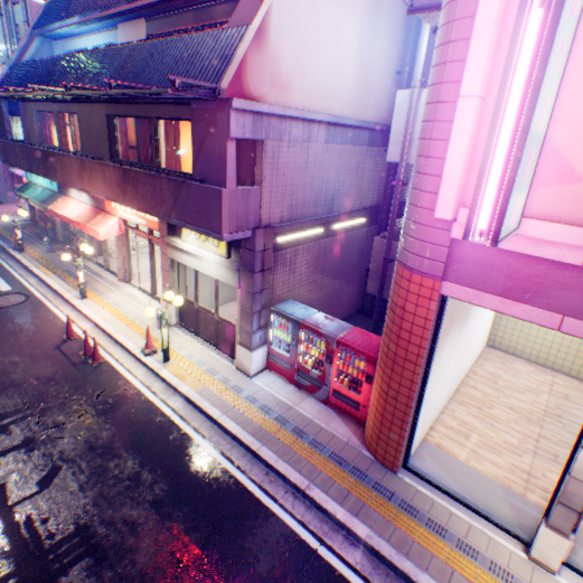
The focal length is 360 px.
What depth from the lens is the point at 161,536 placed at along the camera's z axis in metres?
6.71

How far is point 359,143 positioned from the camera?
11.4m

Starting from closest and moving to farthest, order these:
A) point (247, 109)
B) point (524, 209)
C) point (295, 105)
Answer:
point (524, 209) < point (247, 109) < point (295, 105)

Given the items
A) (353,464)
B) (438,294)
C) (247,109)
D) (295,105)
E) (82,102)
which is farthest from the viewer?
(82,102)

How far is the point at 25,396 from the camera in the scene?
31.4ft

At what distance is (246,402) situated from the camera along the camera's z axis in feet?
31.6

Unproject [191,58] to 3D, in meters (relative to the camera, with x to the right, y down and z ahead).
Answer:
(-2.40, -5.63, 8.28)

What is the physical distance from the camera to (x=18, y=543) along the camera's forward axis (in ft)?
21.2

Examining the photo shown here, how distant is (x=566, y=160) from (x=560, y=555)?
251 inches

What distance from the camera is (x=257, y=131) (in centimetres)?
800

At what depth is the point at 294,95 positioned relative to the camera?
8.53 metres

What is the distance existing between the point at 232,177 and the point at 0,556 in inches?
312

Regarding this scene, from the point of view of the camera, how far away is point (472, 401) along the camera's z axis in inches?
408

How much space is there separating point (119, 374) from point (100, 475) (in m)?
3.41

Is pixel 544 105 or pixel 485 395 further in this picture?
pixel 485 395

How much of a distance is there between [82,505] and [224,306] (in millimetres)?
8368

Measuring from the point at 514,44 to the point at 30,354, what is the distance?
13564 millimetres

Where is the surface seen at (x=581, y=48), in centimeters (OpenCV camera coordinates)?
(360, -302, 421)

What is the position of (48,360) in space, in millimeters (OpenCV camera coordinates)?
(-7269, 2034, 10979)

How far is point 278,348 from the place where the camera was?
34.8 feet

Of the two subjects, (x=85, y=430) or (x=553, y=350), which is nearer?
(x=85, y=430)

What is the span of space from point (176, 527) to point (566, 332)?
7.32 metres

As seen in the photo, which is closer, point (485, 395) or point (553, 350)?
point (485, 395)
